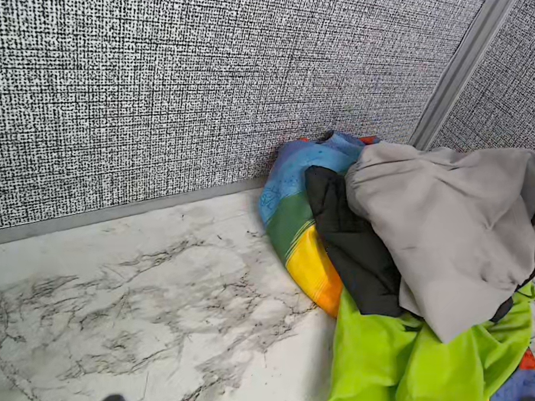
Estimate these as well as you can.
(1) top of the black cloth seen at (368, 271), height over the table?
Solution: about 3.0in
